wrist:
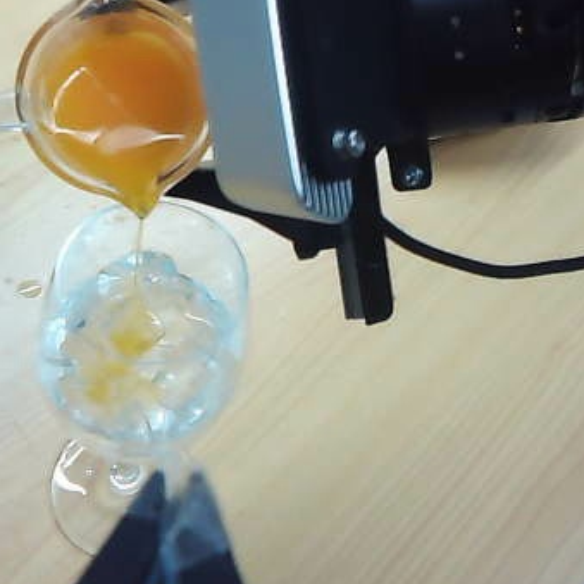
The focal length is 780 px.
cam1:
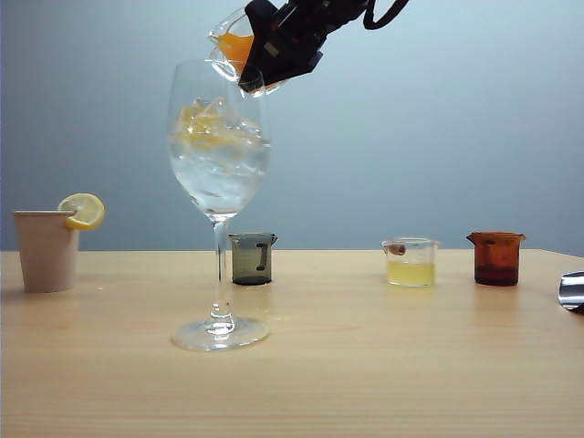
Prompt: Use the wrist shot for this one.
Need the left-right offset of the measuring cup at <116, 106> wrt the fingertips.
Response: 0.033 m left

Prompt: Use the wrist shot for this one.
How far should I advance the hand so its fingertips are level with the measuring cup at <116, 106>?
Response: 0.156 m

